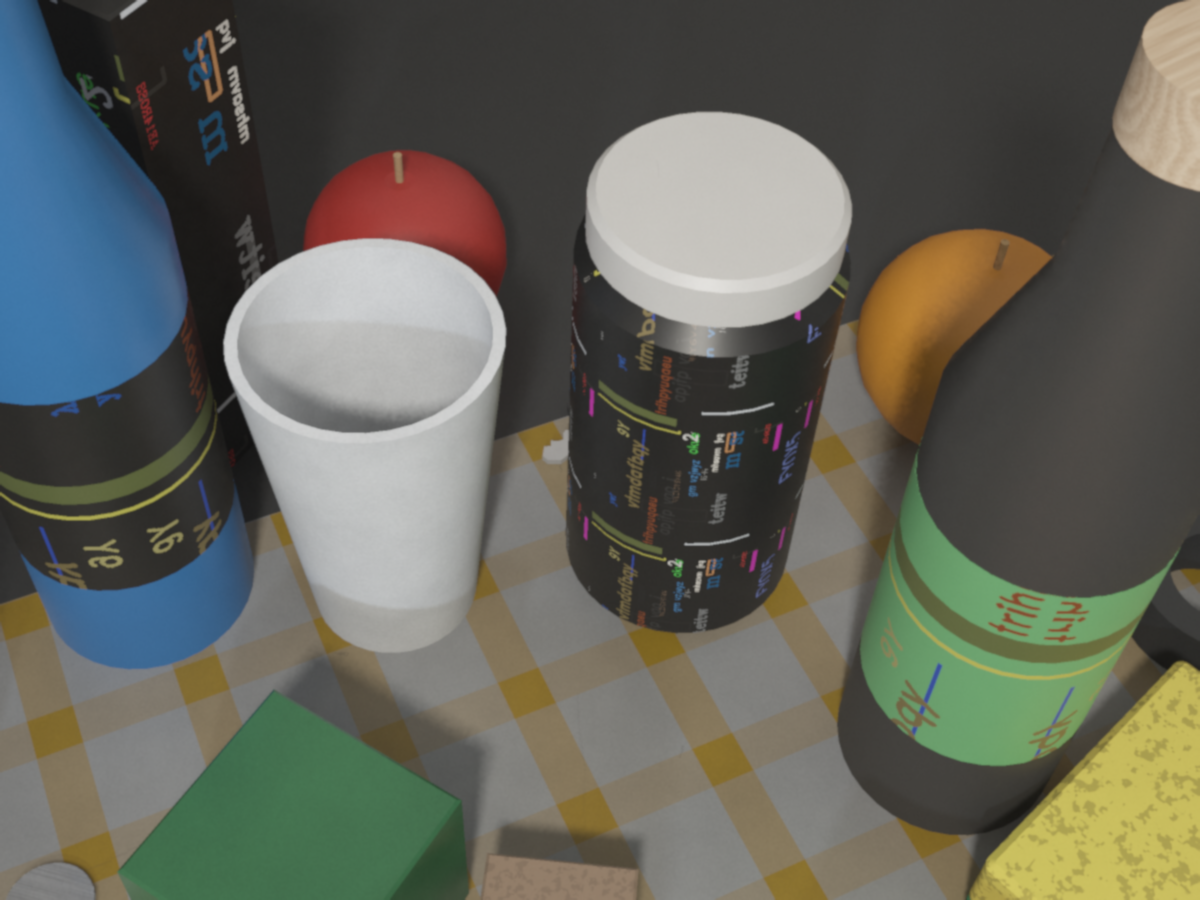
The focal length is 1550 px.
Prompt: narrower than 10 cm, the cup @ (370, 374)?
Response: yes

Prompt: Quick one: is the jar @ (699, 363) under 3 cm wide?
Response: no

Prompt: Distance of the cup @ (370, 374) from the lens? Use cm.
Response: 42.6 cm

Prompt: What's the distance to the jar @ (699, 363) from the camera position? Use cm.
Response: 35.5 cm

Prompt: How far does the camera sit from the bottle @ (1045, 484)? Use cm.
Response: 30.5 cm

